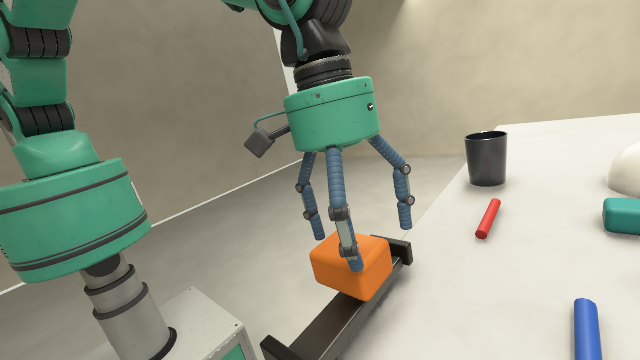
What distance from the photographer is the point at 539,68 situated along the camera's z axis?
8.395 ft

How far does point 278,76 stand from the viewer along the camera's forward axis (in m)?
4.94

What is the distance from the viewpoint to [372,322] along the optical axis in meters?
0.34

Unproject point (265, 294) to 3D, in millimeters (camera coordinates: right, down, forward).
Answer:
(-339, 713, 1647)

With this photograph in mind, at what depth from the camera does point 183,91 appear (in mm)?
3727

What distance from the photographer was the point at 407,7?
3099 millimetres

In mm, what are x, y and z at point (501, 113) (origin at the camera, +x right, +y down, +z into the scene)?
(1978, -725, 2883)

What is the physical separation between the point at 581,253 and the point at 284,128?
43.8 centimetres

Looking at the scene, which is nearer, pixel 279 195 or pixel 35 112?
pixel 35 112

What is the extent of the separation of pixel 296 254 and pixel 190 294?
0.86 metres

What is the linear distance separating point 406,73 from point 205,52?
2.91 m

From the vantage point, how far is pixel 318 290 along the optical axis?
5.163ft

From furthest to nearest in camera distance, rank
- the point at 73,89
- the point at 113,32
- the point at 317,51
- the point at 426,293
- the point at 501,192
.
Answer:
the point at 113,32, the point at 73,89, the point at 501,192, the point at 426,293, the point at 317,51

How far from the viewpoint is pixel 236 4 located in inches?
11.52

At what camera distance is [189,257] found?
7.738 feet

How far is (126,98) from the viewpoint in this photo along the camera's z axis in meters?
3.25

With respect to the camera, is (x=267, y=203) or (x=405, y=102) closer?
(x=267, y=203)

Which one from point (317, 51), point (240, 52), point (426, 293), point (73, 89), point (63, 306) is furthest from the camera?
point (240, 52)

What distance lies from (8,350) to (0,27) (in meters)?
2.26

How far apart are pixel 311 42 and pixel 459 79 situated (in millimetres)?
3359

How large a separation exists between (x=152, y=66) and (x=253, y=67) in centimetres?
157.9

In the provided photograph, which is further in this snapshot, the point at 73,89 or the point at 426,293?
the point at 73,89

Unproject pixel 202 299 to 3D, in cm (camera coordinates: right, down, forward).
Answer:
(-54.0, 54.9, 121.6)
